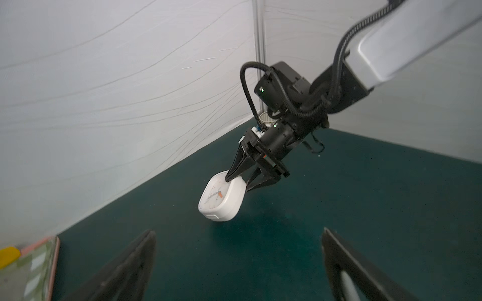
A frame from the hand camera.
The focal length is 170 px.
Question: how far is the white alarm away from the gripper tips
I need it in inches. No need to be exact. Answer in a sentence.
Answer: It measures 9 inches.

